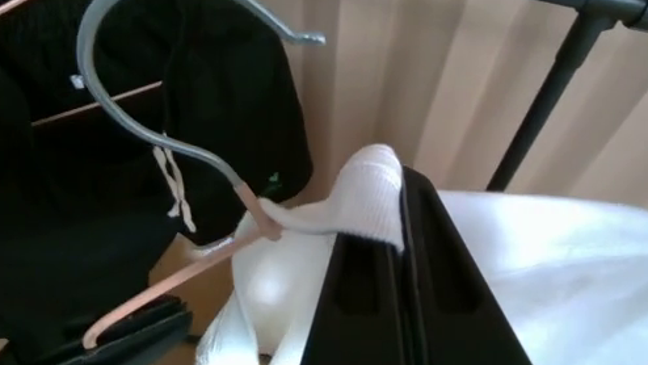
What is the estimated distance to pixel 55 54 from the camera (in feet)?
1.455

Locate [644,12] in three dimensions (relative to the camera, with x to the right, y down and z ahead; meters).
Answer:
(0.231, -0.123, 0.290)

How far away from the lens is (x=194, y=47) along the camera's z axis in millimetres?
522

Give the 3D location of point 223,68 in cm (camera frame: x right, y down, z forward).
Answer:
(-12.2, -14.0, 54.2)

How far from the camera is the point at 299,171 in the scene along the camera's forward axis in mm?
765

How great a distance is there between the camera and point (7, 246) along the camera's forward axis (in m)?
0.505

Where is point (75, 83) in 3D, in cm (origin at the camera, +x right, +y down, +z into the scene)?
(-26.4, -10.5, 47.5)

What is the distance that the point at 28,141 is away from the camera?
444mm

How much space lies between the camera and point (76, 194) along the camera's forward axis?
540 millimetres

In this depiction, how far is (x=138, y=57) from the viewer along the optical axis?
525 millimetres

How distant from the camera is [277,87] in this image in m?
0.589

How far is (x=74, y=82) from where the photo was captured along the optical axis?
0.473 m
